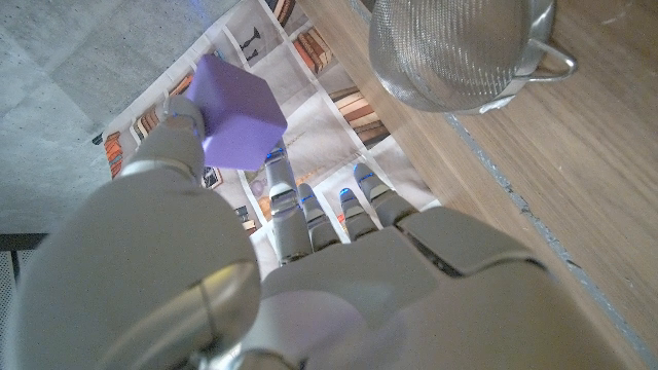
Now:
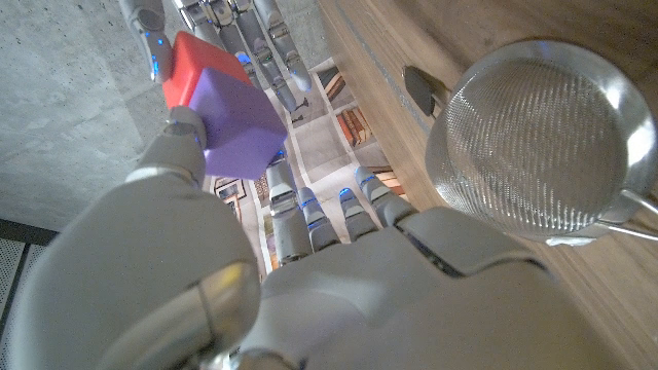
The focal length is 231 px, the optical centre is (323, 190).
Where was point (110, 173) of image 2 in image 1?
[68, 161]
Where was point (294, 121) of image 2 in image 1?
[249, 59]
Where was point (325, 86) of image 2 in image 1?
[273, 9]
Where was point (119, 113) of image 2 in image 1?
[49, 91]
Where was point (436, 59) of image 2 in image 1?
out of view
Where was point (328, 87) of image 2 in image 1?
[277, 10]
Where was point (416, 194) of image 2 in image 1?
[384, 108]
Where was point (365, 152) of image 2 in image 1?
[329, 77]
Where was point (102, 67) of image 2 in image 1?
[2, 36]
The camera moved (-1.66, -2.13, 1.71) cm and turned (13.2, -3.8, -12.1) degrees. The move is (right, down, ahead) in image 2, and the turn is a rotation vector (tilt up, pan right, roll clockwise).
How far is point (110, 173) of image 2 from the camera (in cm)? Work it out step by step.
Same point in image 1: (68, 161)
Lens distortion: small
With the camera's turn undone = (68, 161) rotated by (-13.2, 3.8, 12.1) degrees = (111, 168)
Parallax in y = 168 - 173 = -5 px, too small to triangulate
Estimated depth ≈ 97.9 cm
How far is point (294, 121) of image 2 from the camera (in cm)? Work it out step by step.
Same point in image 1: (249, 59)
Lens distortion: small, but non-square pixels can throw off triangulation
Estimated depth ≈ 79.7 cm
